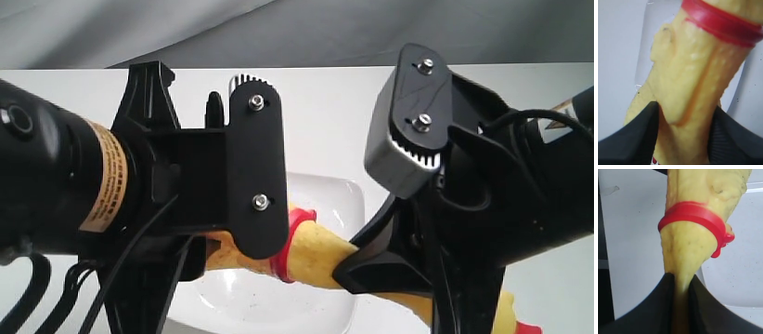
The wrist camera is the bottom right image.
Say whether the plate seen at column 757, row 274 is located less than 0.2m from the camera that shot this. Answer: no
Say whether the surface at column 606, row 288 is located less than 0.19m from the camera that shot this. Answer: no
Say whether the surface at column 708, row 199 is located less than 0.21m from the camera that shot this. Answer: yes
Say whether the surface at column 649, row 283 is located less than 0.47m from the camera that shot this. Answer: yes
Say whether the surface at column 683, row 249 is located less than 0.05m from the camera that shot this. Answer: no
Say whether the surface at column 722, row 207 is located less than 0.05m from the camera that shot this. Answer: no
